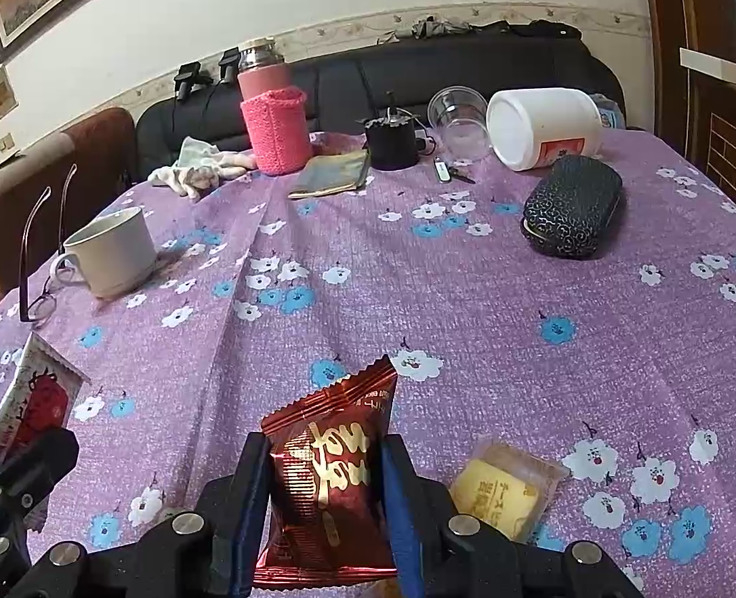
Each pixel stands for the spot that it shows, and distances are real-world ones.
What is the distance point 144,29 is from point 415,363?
1962 mm

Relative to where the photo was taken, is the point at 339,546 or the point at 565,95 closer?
the point at 339,546

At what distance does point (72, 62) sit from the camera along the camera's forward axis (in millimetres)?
1432

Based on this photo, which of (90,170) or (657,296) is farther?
(90,170)

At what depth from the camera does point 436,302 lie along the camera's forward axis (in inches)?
10.14

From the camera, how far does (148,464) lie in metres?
0.190

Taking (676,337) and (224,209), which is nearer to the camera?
(676,337)

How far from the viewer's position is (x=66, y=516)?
0.163 meters

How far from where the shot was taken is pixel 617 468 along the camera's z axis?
0.151 m

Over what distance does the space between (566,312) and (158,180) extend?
628mm

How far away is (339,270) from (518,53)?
1.313 m

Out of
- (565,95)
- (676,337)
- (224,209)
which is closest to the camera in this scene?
(676,337)

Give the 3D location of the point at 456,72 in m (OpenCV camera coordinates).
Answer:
(0.315, -0.768, 1.240)

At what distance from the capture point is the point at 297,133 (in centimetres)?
50.4

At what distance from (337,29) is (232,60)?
41.8 cm

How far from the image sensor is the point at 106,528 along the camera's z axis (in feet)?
0.517

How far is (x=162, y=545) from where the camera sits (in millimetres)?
61

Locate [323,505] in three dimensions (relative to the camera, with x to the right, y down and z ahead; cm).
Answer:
(-1.1, 5.5, 10.2)

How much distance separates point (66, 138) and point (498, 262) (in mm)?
1721

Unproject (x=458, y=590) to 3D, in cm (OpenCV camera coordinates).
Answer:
(1.8, 5.2, 6.1)

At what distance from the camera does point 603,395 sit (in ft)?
0.600

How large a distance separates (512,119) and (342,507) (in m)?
0.391

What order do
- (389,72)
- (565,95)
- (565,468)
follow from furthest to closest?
(389,72)
(565,95)
(565,468)
